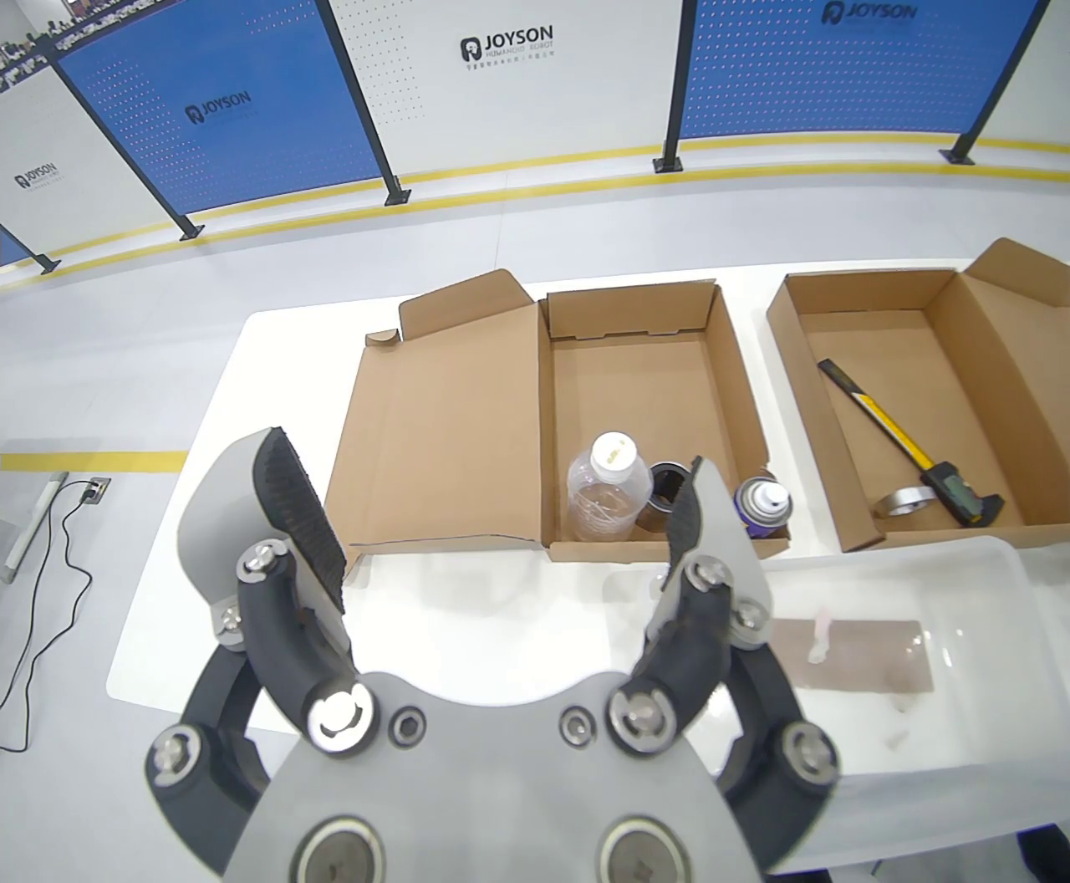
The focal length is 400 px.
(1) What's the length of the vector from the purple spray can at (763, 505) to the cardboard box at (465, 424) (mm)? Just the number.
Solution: 304
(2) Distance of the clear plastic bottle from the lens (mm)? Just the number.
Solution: 289
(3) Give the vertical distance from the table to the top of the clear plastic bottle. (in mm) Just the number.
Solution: 183
